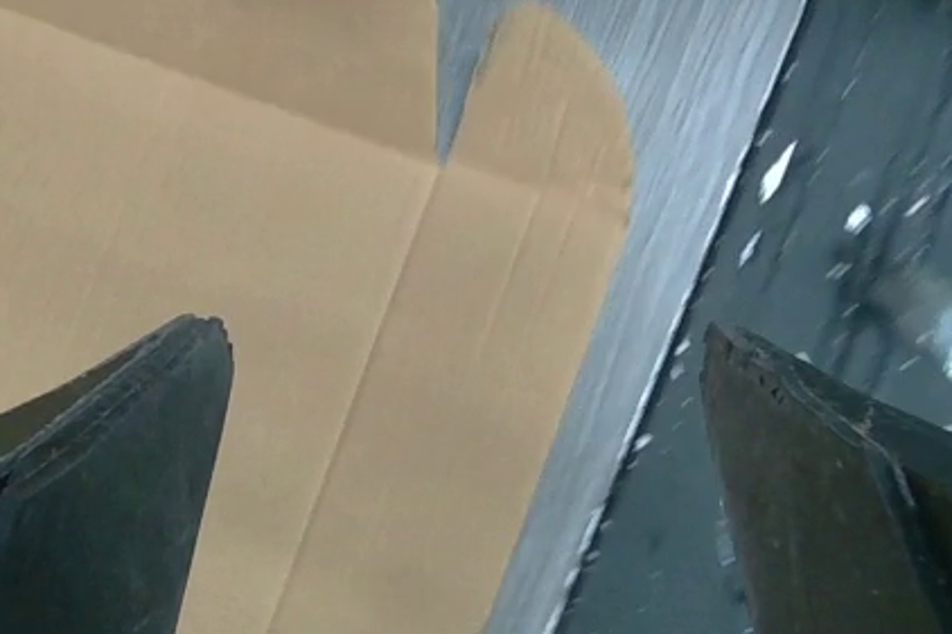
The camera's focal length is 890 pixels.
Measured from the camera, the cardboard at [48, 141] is 27 cm away.
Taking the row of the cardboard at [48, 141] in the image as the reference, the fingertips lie below it.
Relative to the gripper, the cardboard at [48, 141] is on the left.
